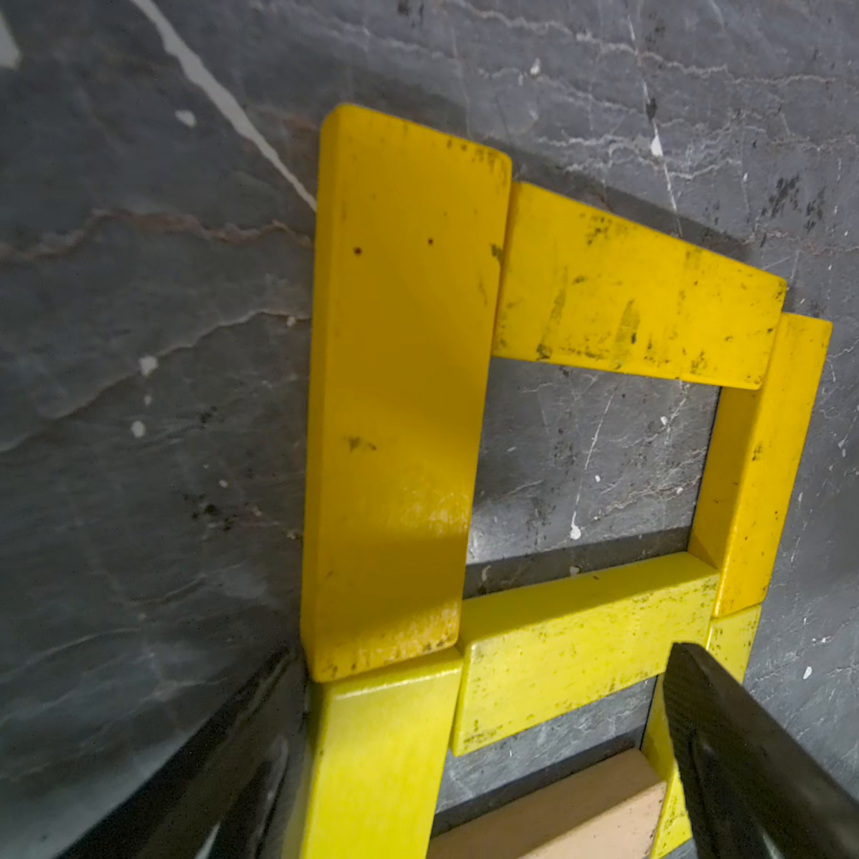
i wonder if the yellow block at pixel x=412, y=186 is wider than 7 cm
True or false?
false
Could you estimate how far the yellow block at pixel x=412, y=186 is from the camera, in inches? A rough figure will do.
3 in.
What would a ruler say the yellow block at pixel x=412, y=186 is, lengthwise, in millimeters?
I'd say 89 mm.
